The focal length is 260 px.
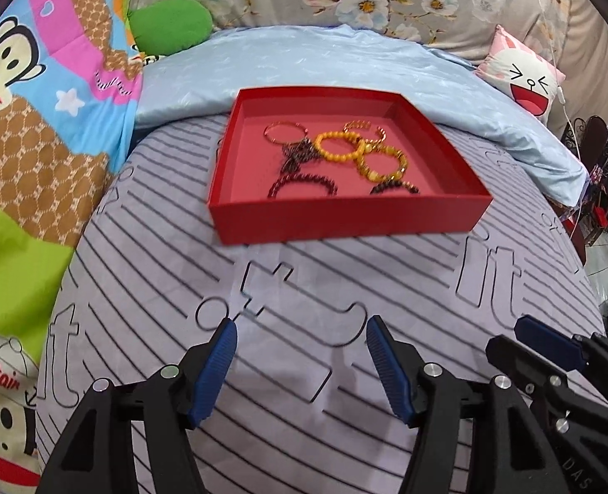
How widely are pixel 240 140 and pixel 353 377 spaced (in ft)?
0.950

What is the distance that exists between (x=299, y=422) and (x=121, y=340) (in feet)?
0.473

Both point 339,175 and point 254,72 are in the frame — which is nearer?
point 339,175

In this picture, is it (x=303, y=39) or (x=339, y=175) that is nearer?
(x=339, y=175)

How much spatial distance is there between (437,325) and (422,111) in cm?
34.3

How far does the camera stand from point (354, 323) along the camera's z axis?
0.562 ft

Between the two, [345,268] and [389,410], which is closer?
[389,410]

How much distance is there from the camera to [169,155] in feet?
0.933

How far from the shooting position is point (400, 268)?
0.647 ft

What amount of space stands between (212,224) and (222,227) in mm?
42

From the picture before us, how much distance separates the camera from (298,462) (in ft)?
0.379

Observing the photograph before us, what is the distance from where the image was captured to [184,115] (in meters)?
0.328

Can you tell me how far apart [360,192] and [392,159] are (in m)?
0.084

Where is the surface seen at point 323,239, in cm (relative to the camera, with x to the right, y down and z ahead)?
(1.6, -0.6, 21.1)

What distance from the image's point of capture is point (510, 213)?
0.249m

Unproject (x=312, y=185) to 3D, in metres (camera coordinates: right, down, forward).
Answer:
(0.009, -0.061, 0.249)

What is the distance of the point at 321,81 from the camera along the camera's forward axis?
1.202ft

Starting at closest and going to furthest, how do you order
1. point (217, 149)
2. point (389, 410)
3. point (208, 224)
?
point (389, 410), point (208, 224), point (217, 149)

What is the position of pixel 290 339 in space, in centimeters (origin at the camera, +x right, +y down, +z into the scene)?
(-0.9, 6.2, 16.3)

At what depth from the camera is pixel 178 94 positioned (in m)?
0.325

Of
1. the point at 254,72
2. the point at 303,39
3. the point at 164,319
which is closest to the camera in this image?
the point at 164,319

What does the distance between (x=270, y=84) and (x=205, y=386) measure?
1.345ft

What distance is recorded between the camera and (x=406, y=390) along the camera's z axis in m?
0.067
